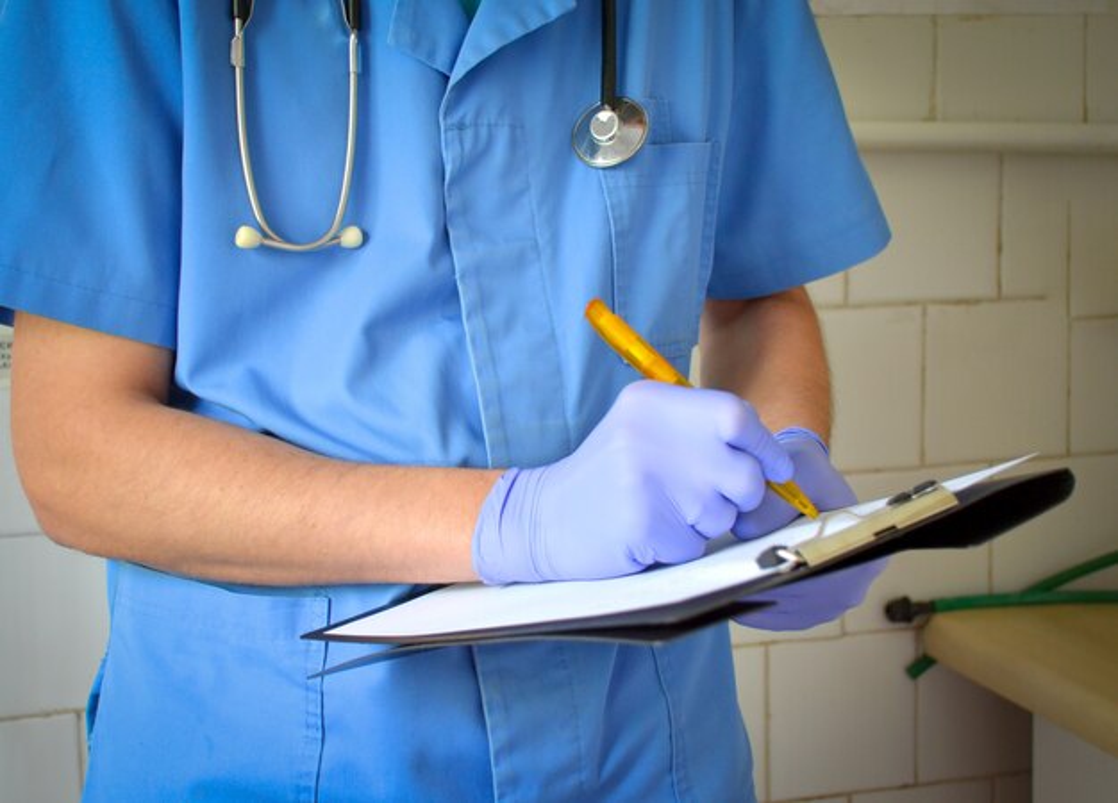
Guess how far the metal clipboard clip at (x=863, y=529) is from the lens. 68.7 cm
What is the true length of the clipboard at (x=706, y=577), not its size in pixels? 34.0 cm
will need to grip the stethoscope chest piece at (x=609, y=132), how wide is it 4.3 cm
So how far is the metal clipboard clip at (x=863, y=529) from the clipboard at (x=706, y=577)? 7.4 cm
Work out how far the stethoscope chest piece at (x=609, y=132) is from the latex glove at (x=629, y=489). 22.0 cm
